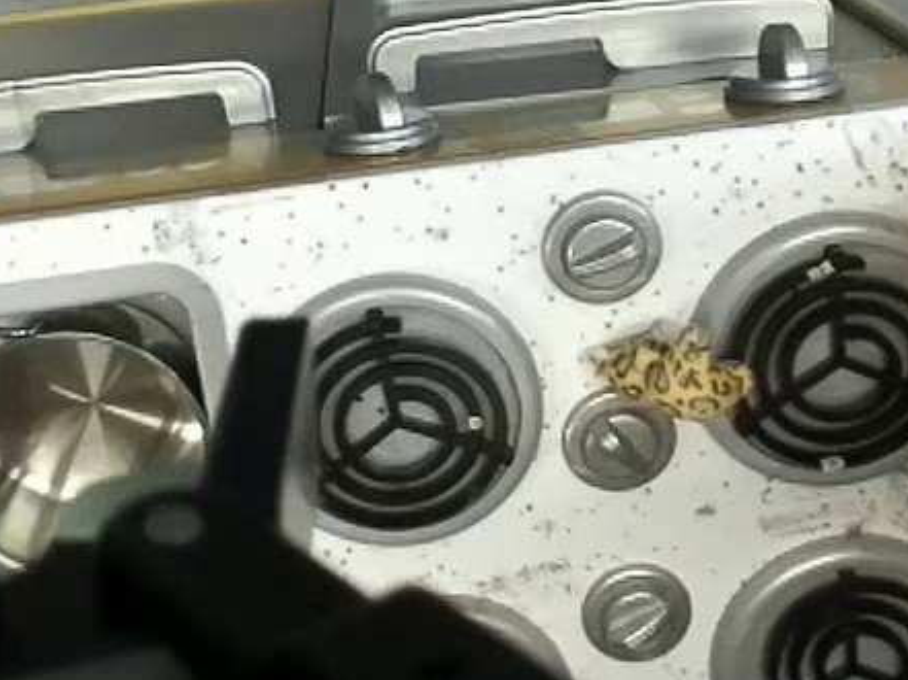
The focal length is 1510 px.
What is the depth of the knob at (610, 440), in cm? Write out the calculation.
Actual size ≈ 5.2 cm
Edge pixels: (565, 425), (670, 460)
Size in pixels = √((670 - 565)² + (460 - 425)²) = 111 px
Depth = focal length · actual size / size in pixels = 1510 · 5.2 / 111 = 70.7 cm
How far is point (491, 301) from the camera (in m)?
0.687
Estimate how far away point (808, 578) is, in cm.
71.2
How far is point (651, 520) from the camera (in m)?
0.717
